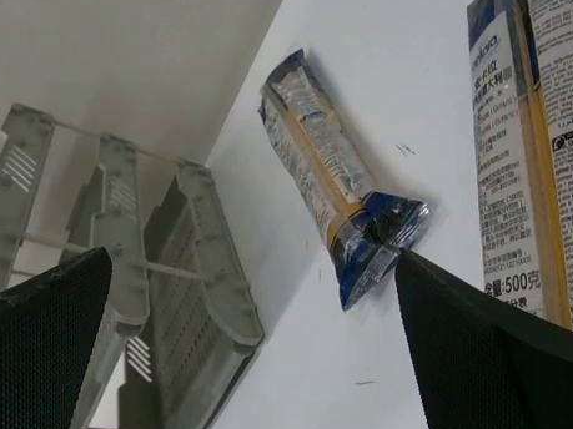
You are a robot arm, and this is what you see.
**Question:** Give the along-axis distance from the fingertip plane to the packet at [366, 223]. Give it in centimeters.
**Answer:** About 10.5 centimeters.

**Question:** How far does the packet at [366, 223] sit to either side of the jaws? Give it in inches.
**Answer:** Right 2.5 inches.

